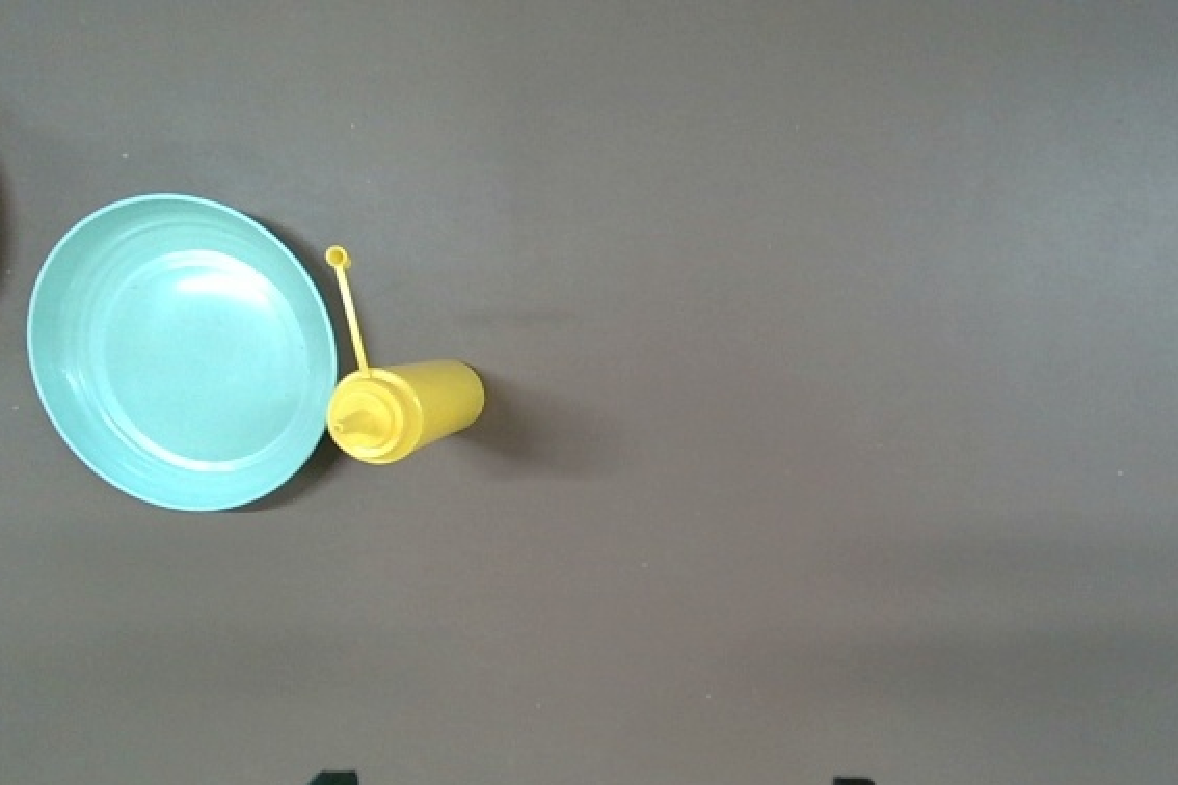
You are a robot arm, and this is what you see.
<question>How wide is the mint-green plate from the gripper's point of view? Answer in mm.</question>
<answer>Around 199 millimeters</answer>
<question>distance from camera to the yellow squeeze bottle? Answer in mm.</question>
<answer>Around 395 millimeters</answer>
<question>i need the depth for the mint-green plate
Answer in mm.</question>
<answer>Around 525 millimeters</answer>
